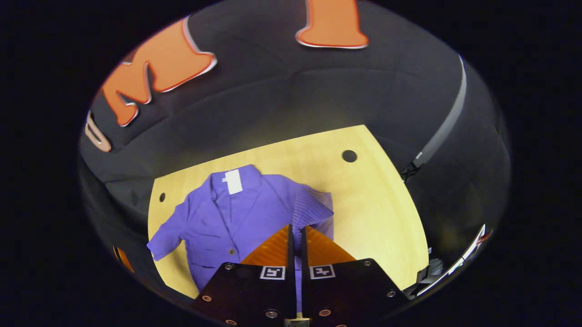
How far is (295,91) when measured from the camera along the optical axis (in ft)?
1.030

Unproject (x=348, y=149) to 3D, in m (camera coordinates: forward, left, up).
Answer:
(0.474, -0.198, 0.073)

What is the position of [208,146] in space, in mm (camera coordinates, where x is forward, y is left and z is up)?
(443, 286, 82)

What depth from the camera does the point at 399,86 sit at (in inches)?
11.68

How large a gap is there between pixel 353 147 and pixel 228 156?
46.9cm

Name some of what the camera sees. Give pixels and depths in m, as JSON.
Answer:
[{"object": "pale wooden counter", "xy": [377, 213], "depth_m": 0.325}]

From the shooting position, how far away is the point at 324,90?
0.325m

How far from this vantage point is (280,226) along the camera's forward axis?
33.6 centimetres

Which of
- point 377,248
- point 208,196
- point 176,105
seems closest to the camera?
point 176,105

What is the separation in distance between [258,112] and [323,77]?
196mm

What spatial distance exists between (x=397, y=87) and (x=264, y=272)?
1.845ft

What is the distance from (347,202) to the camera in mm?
364

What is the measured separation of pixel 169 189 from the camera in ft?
1.572

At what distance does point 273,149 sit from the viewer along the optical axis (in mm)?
521

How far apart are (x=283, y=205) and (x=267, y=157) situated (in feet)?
0.687

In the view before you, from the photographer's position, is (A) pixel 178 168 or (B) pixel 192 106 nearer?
(B) pixel 192 106

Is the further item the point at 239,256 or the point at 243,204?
the point at 243,204

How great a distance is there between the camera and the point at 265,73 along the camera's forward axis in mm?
245
